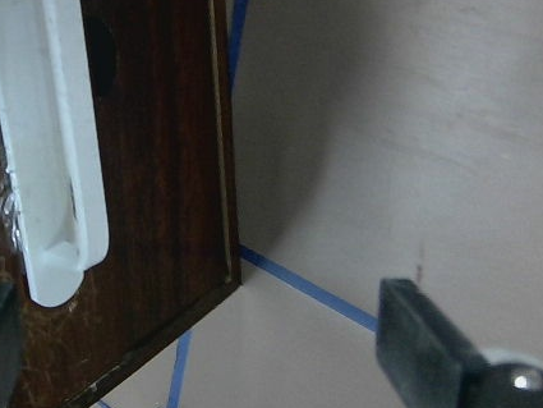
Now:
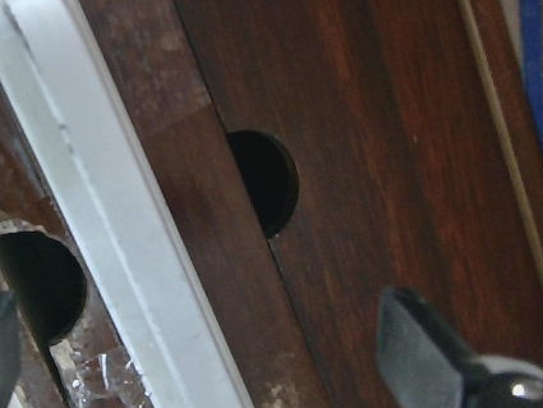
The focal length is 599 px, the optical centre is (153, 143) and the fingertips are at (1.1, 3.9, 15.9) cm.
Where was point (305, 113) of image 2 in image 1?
[127, 20]
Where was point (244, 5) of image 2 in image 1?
out of view
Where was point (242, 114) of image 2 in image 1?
[95, 7]
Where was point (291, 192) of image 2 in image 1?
[113, 71]
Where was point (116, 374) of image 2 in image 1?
out of view
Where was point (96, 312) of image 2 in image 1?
out of view
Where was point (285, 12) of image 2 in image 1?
out of view
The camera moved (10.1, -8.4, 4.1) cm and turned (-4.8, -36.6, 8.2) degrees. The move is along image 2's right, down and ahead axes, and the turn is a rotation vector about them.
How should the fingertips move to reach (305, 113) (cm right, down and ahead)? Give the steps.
Same point in image 1: (127, 20)
Lens distortion: small
Without the rotation = (127, 20) rotated by (4.8, 36.6, -8.2) degrees = (534, -91)
Shift in x = 534 - 305 = 229 px
Pixels from centre = 534 - 153 = 381 px
Depth = (focal length * move right - pixels from centre * move ahead) / shift = (599 * 10.1 - 381 * 4.1) / 229 = (6049.9 - 1562.1) / 229 = 4487.8 / 229 = 19.6 cm
Right of the camera = (x - centre x) * depth / focal length = (305 - 153) * 19.6 / 599 = 5.0 cm
Down from the camera = (y - centre y) * depth / focal length = (113 - 143) * 19.6 / 599 = -1.0 cm
Offset = (right, down, depth) - fingertips = (5.0, -1.0, 19.6) - (1.1, 3.9, 15.9) = (3.9, -4.9, 3.7) cm
Would closing now pinch that exact spot? no
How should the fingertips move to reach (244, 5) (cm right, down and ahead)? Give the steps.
Same point in image 1: out of view, so can't triangulate
Depth ≈ 18.8 cm
Right of the camera = (x - centre x) * depth / focal length = (244 - 153) * 18.8 / 599 = 2.9 cm
Down from the camera = (y - centre y) * depth / focal length = (5 - 143) * 18.8 / 599 = -4.3 cm
Offset = (right, down, depth) - fingertips = (2.9, -4.3, 18.8) - (1.1, 3.9, 15.9) = (1.8, -8.2, 2.9) cm
Would closing now pinch that exact spot? no
